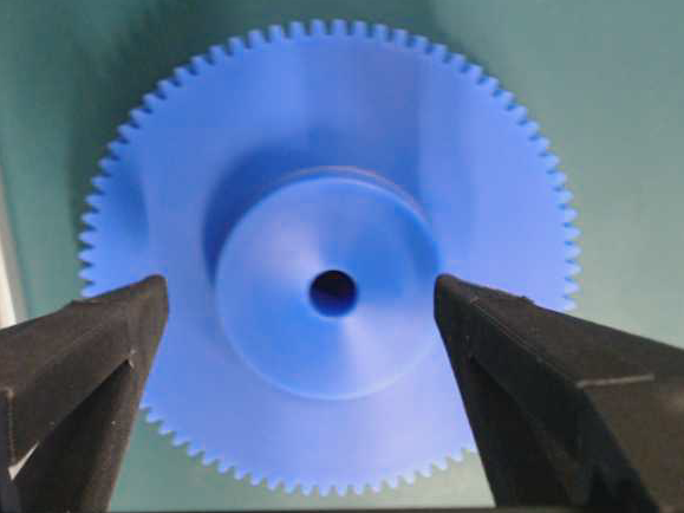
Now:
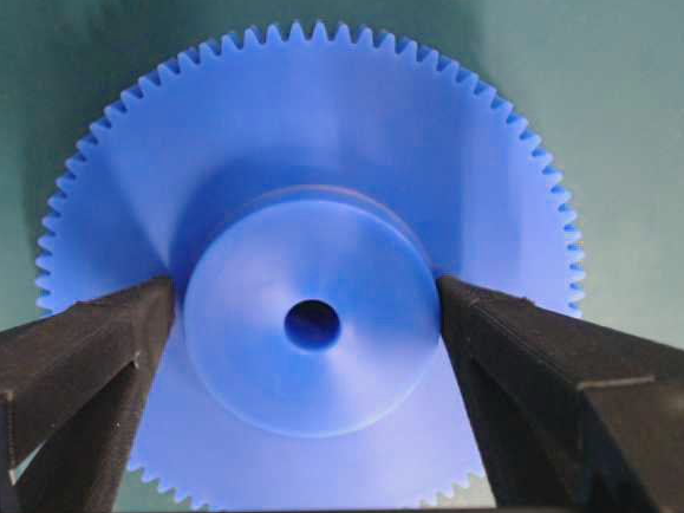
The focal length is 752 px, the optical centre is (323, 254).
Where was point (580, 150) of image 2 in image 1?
[576, 135]
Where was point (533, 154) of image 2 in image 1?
[531, 138]
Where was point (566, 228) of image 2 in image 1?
[562, 208]
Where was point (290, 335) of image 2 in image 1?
[311, 303]
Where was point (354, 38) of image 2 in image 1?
[369, 33]
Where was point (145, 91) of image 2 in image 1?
[183, 80]
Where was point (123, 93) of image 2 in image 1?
[163, 83]
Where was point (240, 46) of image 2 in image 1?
[268, 40]
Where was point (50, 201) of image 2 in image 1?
[94, 182]
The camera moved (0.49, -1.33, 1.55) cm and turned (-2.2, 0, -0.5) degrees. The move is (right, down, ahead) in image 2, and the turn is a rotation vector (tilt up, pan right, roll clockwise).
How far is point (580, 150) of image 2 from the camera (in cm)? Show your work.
Match in image 1: (576, 135)
Lens distortion: small
With the camera's turn undone = (576, 135) rotated by (2.2, 0, 0.5) degrees = (579, 107)
Parallax in y = 107 - 150 = -43 px
Pixels from centre = 107 - 254 = -147 px
Depth = (focal length * move down - pixels from centre * move ahead) / parallax = (752 * (-1.33) - (-147) * 1.55) / (-43) = (-1000.16 - (-227.85)) / (-43) = -772.31 / (-43) = 18.0 cm
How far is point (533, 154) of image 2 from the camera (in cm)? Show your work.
Match in image 1: (531, 138)
Lens distortion: small
With the camera's turn undone = (531, 138) rotated by (2.2, 0, 0.5) degrees = (534, 110)
Parallax in y = 110 - 154 = -44 px
Pixels from centre = 110 - 254 = -144 px
Depth = (focal length * move down - pixels from centre * move ahead) / parallax = (752 * (-1.33) - (-144) * 1.55) / (-44) = (-1000.16 - (-223.2)) / (-44) = -776.96 / (-44) = 17.7 cm
